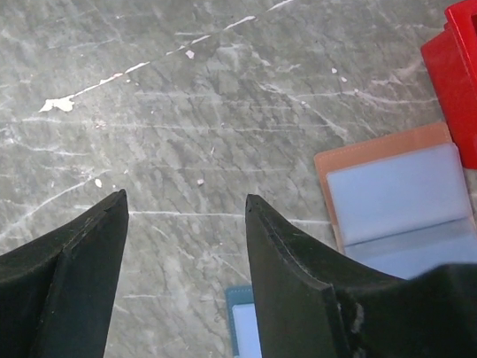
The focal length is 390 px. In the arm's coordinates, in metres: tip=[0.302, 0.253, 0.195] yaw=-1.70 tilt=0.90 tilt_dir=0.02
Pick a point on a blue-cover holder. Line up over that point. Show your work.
Blue-cover holder: at (242, 325)
Spot straight below the gripper: (233, 181)
Error right in the picture ≈ 0.008 m
Error up in the picture ≈ -0.120 m
Picture right, in the arm's axes = (cos(yaw), sin(yaw)) = (cos(-1.70), sin(-1.70)) = (-0.129, -0.992)
Picture up, in the arm's axes = (-sin(yaw), cos(yaw)) = (0.992, -0.129)
Move = error right × picture right + error up × picture up = 0.008 × (-0.129, -0.992) + (-0.120) × (0.992, -0.129) = (-0.120, 0.008) m
Goal = tip + move = (0.302, 0.253) + (-0.120, 0.008) = (0.182, 0.261) m
Length of the move = √((-0.120)² + 0.008²) = 0.120 m
Lined up before the move (within 0.02 m)? 0.120 ≥ 0.02, so no
